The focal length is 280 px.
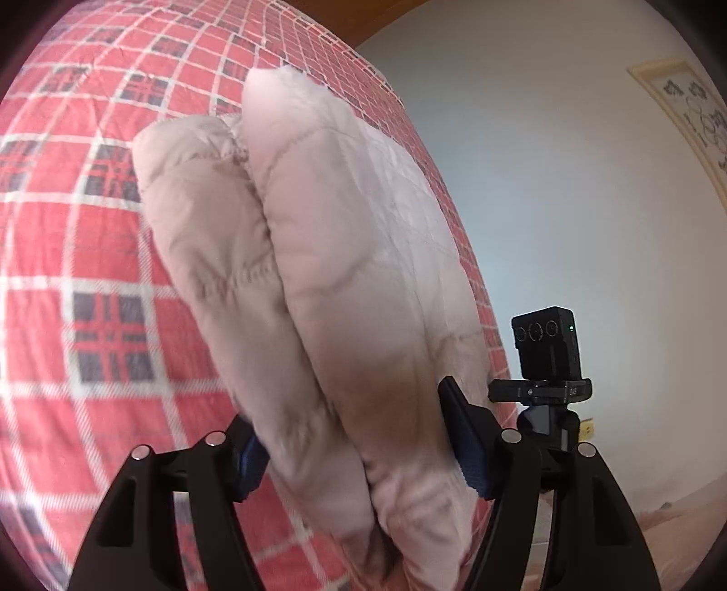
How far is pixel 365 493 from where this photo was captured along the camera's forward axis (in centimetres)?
10.2

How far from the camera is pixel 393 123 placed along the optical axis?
0.584 meters

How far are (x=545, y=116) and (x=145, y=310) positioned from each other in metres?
1.551

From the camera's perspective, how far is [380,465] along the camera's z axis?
0.330 ft

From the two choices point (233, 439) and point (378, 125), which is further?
point (378, 125)

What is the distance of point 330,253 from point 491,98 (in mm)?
1581

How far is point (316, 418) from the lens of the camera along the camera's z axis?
4.06 inches

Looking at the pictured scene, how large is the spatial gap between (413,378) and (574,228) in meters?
1.181

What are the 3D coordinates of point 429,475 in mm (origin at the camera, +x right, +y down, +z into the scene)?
(27, 67, 95)

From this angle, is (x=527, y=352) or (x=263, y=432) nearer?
(x=263, y=432)

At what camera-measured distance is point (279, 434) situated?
93 millimetres

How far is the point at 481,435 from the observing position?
0.271ft

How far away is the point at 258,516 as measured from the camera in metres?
0.088

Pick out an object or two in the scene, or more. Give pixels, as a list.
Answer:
- red plaid bedspread [91,255]

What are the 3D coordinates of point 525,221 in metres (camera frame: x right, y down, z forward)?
(0.698, -0.377, 0.995)

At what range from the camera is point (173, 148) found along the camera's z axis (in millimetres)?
96

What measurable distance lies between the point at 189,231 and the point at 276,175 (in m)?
0.046
